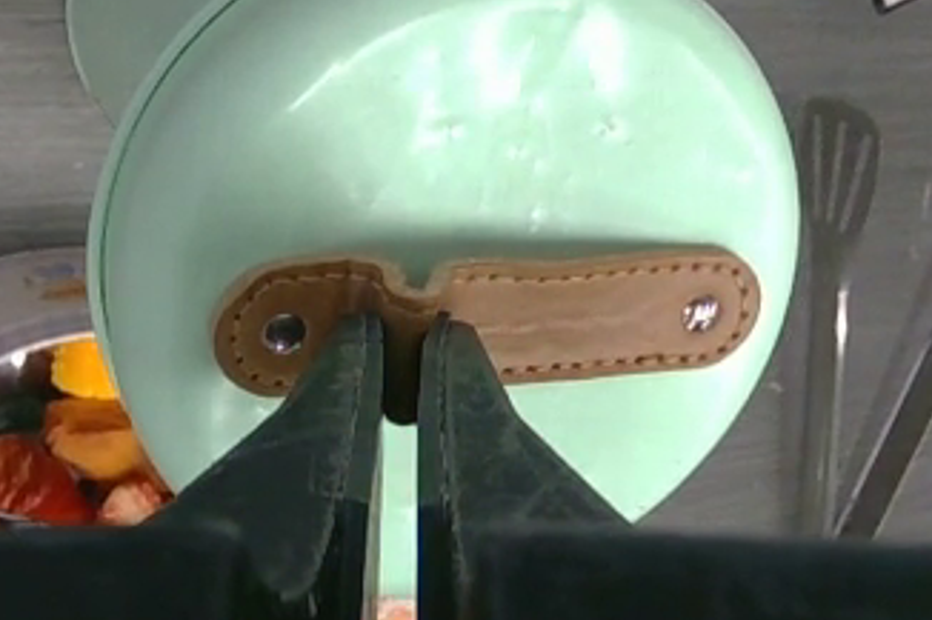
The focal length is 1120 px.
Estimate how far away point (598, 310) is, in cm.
15.3
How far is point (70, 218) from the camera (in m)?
0.355
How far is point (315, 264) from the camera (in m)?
0.141
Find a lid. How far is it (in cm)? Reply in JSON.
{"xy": [441, 90], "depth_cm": 14.0}
